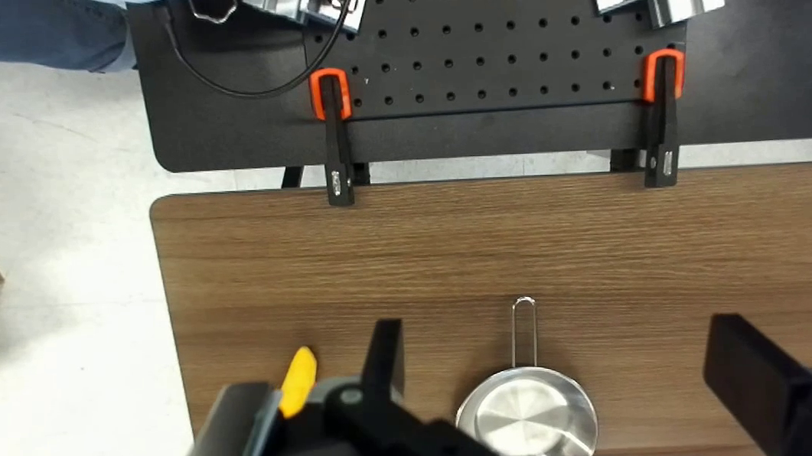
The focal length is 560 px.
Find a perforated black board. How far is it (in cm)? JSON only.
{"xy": [448, 55], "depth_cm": 44.8}
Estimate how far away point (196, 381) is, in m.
0.539
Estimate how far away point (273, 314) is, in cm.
52.0
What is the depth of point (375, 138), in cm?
47.1
